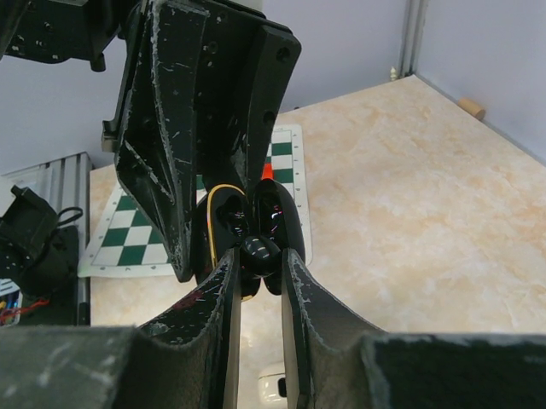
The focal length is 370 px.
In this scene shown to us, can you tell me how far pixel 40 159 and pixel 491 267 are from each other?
0.79 meters

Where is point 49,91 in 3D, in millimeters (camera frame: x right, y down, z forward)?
(-392, -198, 642)

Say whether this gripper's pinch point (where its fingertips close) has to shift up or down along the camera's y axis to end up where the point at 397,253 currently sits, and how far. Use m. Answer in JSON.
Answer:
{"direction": "down", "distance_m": 0.044}

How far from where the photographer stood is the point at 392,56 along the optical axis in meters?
0.84

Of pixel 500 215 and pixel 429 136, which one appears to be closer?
pixel 500 215

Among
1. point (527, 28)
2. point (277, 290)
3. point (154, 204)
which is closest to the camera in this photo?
point (277, 290)

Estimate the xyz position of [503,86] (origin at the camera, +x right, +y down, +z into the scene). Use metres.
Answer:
(0.405, -0.207, 0.641)

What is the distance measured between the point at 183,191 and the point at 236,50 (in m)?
0.08

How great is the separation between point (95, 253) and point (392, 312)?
0.43 metres

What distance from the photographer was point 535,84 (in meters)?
0.58

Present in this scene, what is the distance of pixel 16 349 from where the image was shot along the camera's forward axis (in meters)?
0.03

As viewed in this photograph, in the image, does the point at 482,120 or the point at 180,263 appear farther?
the point at 482,120

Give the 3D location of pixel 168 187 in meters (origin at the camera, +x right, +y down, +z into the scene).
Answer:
(-0.051, -0.008, 0.180)

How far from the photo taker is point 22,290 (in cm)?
48.0

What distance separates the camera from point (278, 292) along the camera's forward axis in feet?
0.51

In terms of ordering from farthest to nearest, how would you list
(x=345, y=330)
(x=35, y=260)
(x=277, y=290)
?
(x=35, y=260) → (x=277, y=290) → (x=345, y=330)

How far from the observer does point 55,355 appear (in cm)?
3.2

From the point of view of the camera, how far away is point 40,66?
24.06 inches

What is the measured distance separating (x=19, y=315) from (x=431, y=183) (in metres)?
0.62

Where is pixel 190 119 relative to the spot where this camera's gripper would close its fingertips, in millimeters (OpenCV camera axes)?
(-34, -60, 20)

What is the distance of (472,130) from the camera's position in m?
0.65

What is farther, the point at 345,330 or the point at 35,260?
the point at 35,260

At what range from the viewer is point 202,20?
0.16 meters

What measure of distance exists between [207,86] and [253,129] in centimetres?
3.3

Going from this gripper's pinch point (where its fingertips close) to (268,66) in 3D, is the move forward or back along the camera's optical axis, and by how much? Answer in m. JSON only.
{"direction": "forward", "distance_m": 0.033}

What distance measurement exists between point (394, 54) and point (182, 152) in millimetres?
809

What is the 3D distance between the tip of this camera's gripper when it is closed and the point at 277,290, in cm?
1.7
